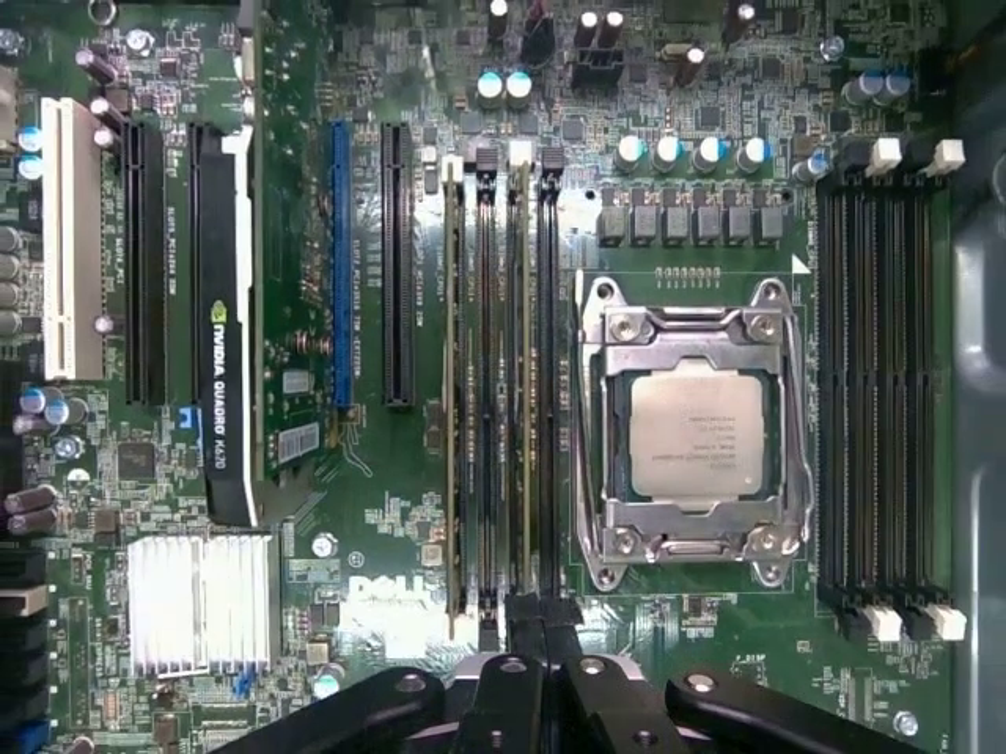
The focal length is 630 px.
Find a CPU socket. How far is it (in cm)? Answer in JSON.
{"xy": [693, 424], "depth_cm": 20.0}
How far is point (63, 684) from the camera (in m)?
0.20
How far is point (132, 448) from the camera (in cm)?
20.2
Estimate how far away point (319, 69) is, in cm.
17.7
